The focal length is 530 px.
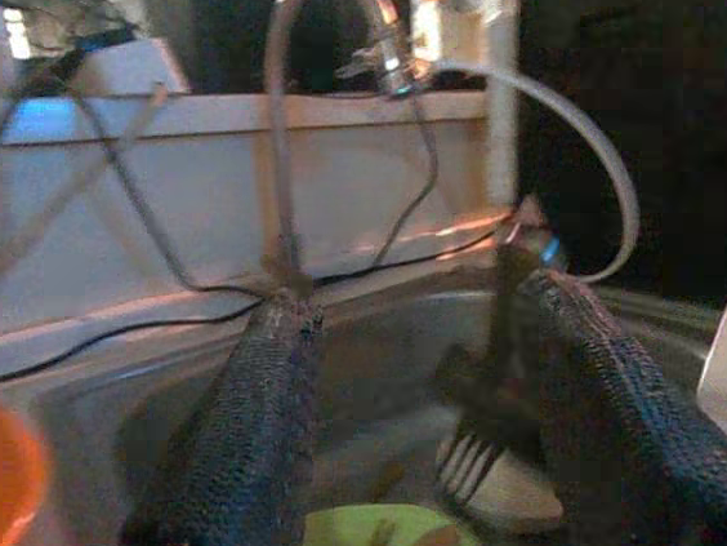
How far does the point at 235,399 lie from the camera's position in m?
0.07

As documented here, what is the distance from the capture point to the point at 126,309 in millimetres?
520

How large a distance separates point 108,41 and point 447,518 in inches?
20.83

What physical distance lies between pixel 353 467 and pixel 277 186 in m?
0.32

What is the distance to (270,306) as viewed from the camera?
0.09 m

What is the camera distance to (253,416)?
0.07 metres

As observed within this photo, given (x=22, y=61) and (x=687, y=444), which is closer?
(x=687, y=444)

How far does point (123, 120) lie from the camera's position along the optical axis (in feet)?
1.52

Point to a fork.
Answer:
[485, 424]

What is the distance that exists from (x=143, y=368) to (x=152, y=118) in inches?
8.89

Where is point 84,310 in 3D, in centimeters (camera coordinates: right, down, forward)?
(-26.5, 3.6, 50.3)

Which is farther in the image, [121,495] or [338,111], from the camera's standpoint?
[338,111]

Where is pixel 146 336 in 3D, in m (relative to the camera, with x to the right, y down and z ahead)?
(-0.216, 0.064, 0.527)

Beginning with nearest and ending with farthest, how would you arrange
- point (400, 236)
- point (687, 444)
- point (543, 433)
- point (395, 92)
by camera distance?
point (687, 444) → point (543, 433) → point (395, 92) → point (400, 236)

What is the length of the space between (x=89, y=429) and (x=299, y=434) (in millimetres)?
386

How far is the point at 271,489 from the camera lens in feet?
0.21

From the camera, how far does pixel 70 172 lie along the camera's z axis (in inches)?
17.90

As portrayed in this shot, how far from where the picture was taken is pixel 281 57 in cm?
50.6
